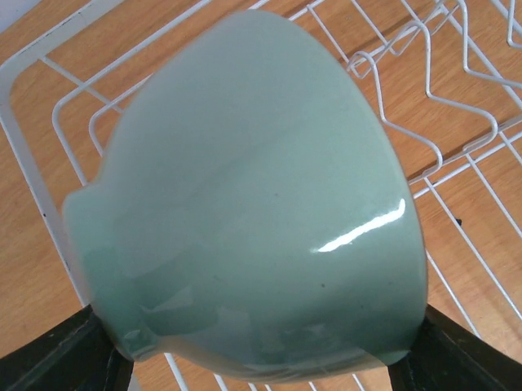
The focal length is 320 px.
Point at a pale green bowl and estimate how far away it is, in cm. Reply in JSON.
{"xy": [261, 204], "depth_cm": 6.3}
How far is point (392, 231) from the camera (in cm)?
6.2
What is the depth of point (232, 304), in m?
0.065
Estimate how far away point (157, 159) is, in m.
0.069
